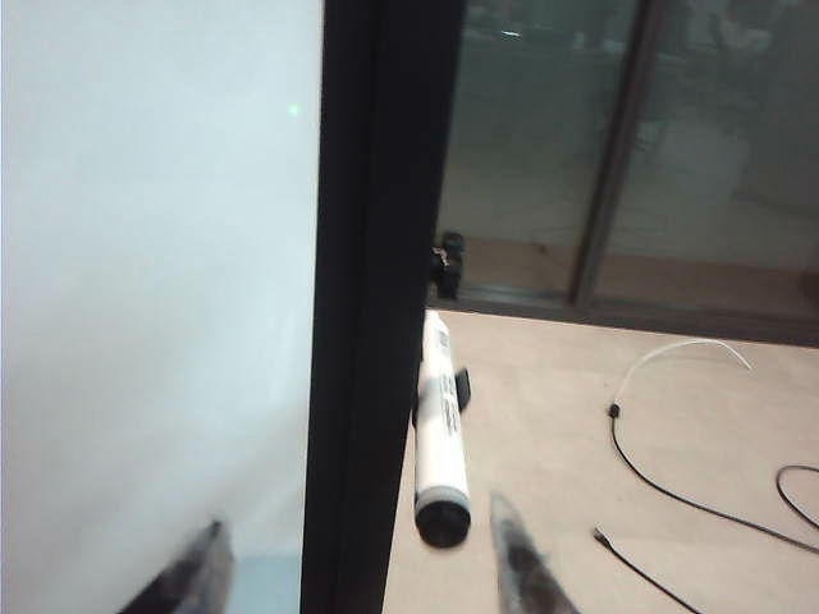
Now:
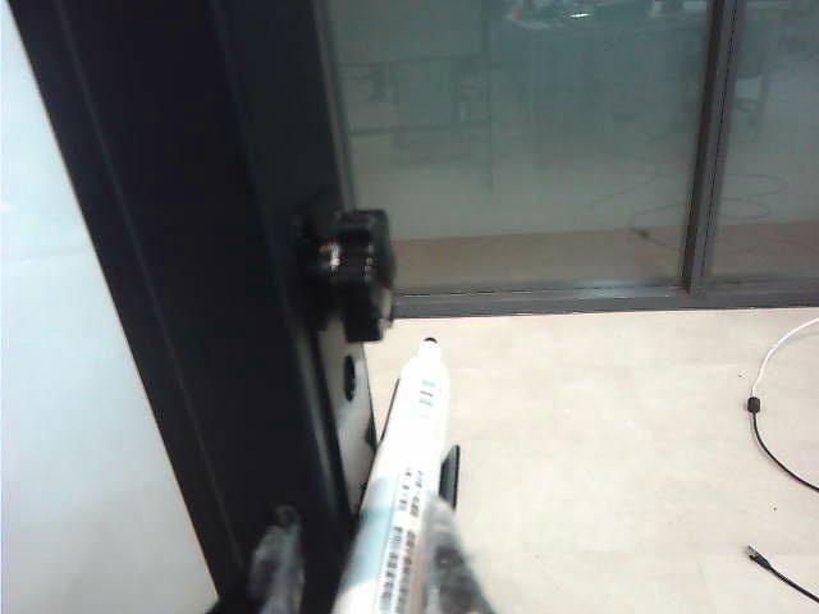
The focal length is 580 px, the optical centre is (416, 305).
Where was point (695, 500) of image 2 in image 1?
[556, 486]
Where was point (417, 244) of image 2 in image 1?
hidden
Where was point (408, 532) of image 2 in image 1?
[451, 402]
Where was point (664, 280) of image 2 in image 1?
[554, 294]
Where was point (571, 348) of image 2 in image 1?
[467, 344]
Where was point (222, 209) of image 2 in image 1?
[412, 228]
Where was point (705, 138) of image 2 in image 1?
[606, 172]
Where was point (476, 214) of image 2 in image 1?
hidden
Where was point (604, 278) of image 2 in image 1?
[504, 283]
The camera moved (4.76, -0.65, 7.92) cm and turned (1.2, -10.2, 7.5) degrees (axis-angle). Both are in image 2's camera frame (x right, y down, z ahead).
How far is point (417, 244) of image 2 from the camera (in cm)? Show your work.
Match in image 1: hidden, so can't triangulate
Estimated depth ≈ 190.9 cm
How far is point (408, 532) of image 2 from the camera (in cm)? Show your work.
Match in image 1: (451, 402)
Lens distortion: small
With the camera's turn undone = (451, 402) rotated by (-1.2, 10.2, -7.5) degrees = (571, 405)
Shift in x = 571 - 408 = 163 px
Pixels from centre = 571 - 416 = 155 px
Depth = (focal length * move right - pixels from centre * move ahead) / shift = (580 * 4.76 - 155 * 7.92) / 163 = (2760.8 - 1227.6) / 163 = 1533.2 / 163 = 9.4 cm
